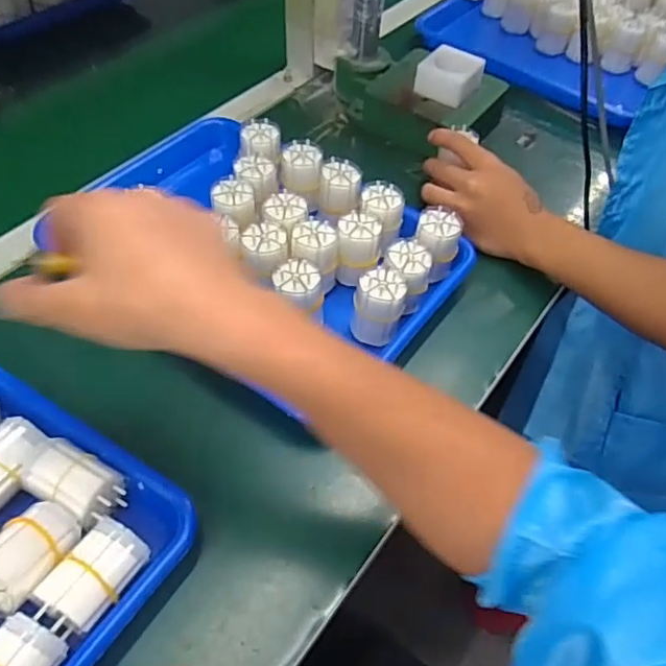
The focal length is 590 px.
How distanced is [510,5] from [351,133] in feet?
1.154

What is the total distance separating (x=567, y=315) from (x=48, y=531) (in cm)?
53.1

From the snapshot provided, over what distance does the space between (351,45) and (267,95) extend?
11.6 cm

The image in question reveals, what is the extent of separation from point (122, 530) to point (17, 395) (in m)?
0.143

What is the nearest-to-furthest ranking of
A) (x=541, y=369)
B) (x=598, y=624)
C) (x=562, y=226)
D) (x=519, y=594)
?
1. (x=598, y=624)
2. (x=519, y=594)
3. (x=562, y=226)
4. (x=541, y=369)

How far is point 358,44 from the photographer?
2.314 ft

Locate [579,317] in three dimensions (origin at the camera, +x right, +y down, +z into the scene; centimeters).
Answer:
(26.6, -1.6, 63.1)

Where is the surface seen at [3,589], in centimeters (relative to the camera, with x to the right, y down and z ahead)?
(-17.8, 13.9, 31.6)

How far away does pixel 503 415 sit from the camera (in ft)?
2.221

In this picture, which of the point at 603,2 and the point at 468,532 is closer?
the point at 468,532

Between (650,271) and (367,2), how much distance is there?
0.430m

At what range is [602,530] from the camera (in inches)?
11.09

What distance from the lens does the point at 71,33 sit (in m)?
0.886

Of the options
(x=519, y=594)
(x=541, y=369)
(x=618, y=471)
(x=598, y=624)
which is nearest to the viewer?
(x=598, y=624)

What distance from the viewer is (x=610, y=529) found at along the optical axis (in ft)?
0.924

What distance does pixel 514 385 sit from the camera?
0.673 meters

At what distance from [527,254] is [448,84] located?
0.227 meters

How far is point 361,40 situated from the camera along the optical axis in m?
0.701

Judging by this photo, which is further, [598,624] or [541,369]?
[541,369]

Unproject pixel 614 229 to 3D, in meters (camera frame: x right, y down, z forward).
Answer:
(0.285, -0.104, 0.598)

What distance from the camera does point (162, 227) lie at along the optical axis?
0.987 ft

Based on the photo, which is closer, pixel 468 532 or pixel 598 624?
pixel 598 624

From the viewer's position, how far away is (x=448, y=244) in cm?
52.2
